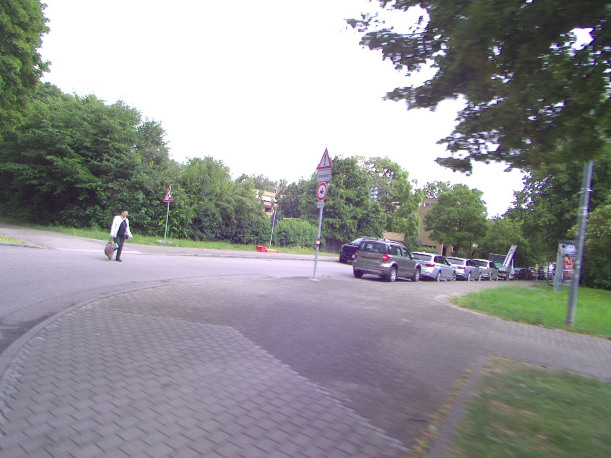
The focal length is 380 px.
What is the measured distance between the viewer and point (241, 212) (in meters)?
26.7

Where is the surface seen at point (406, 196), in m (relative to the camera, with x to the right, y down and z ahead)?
(18.20, -5.61, 68.91)

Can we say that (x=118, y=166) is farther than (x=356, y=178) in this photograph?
No

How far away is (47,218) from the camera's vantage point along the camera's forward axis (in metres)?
23.3

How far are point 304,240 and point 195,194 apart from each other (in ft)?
38.8

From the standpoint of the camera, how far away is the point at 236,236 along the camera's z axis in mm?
27710

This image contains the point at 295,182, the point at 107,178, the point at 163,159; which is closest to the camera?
the point at 107,178

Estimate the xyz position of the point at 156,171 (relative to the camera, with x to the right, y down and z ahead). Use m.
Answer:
(-8.80, -3.28, 22.01)

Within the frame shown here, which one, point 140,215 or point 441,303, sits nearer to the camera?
point 441,303

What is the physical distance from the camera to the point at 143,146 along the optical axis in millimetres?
22422

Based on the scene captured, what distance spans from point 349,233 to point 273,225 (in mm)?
14916

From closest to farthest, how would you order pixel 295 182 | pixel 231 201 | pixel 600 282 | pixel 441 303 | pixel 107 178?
pixel 441 303 → pixel 107 178 → pixel 231 201 → pixel 600 282 → pixel 295 182

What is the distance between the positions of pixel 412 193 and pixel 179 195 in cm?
5183

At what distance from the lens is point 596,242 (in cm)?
2534

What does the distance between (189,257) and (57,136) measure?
10169 mm

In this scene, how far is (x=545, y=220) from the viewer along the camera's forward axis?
121 ft

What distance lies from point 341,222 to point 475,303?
2783 cm

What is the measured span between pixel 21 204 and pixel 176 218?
1139 cm

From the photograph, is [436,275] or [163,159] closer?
[436,275]

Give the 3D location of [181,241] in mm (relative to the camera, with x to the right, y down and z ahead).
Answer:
(-7168, 678, 21542)

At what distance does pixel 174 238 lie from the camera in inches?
910

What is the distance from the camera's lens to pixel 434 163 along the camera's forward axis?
5807 mm

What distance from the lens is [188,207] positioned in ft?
73.9
